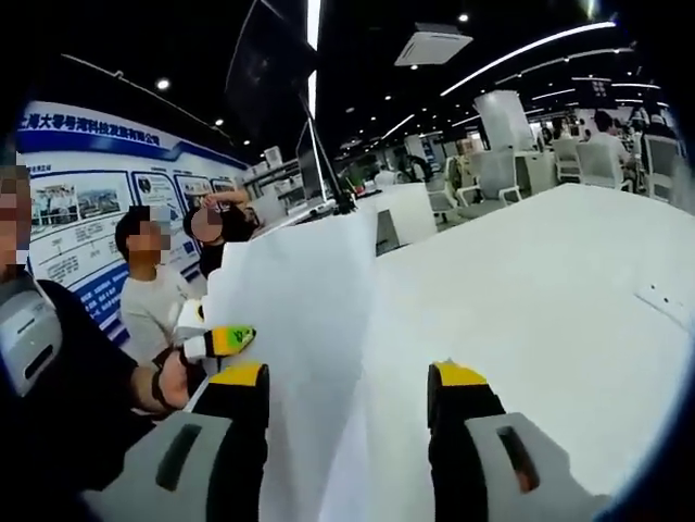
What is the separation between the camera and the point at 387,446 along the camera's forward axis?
133 millimetres

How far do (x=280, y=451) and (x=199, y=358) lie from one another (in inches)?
5.02

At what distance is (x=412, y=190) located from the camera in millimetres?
1844

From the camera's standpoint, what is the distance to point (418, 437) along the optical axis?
0.131m

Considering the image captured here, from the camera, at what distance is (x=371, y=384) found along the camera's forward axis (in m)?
0.203

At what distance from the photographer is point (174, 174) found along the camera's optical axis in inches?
77.94

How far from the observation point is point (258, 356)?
18.0cm

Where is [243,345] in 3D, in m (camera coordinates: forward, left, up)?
(0.181, 0.093, -0.072)

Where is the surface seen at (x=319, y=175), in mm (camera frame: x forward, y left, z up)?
(552, 72, 227)

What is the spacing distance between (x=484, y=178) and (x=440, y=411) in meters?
2.529

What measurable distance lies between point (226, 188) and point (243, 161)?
172.3cm

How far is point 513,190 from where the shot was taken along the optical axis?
4.769 ft

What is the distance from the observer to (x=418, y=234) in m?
1.976

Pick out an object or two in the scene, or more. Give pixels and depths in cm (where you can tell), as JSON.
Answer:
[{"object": "white table", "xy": [543, 283], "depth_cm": 21.8}, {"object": "stand", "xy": [326, 163]}]

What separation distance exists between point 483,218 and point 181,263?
7.878 feet

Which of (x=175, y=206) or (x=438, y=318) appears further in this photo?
(x=175, y=206)

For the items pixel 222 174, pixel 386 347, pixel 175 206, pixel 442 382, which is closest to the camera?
pixel 442 382

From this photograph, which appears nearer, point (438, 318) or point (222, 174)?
point (438, 318)
